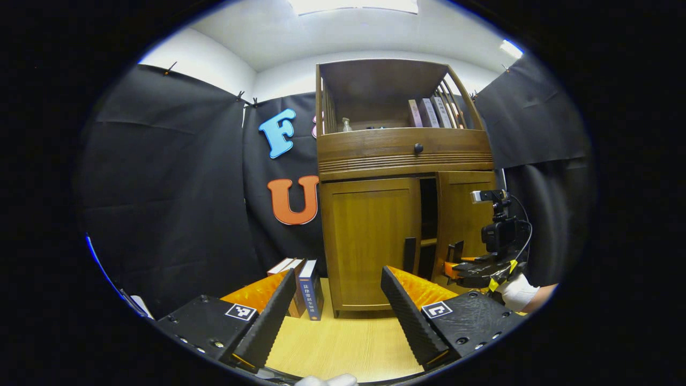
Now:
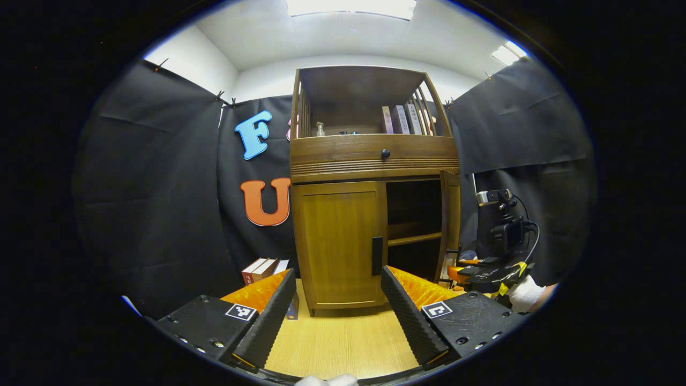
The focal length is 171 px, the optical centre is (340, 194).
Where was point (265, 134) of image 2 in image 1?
[290, 132]
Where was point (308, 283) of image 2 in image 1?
[335, 285]
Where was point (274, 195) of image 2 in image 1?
[302, 194]
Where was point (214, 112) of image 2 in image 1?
[236, 112]
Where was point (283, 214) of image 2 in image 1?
[311, 212]
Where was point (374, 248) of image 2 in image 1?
[406, 249]
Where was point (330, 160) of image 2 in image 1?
[360, 156]
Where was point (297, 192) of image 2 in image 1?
[325, 190]
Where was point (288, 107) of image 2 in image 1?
[312, 104]
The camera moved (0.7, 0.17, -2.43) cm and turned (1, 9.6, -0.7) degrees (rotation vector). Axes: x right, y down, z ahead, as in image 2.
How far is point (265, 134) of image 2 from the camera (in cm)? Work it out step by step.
Same point in image 1: (290, 132)
Lens distortion: too large to triangulate
Depth by eye ≈ 89.5 cm
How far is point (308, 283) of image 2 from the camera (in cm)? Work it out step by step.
Same point in image 1: (335, 285)
Lens distortion: too large to triangulate
Depth by eye ≈ 46.8 cm
